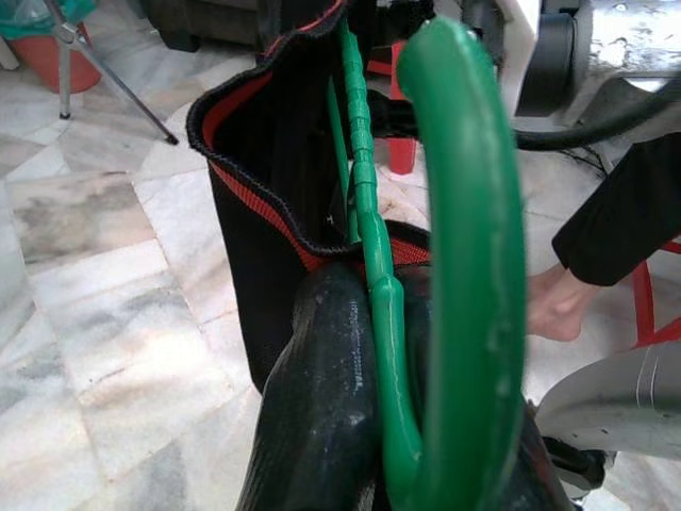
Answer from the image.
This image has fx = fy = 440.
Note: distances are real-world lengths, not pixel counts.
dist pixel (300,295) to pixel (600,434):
18 inches
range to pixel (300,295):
3 inches
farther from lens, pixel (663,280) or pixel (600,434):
pixel (663,280)
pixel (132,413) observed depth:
33 inches
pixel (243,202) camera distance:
4 inches
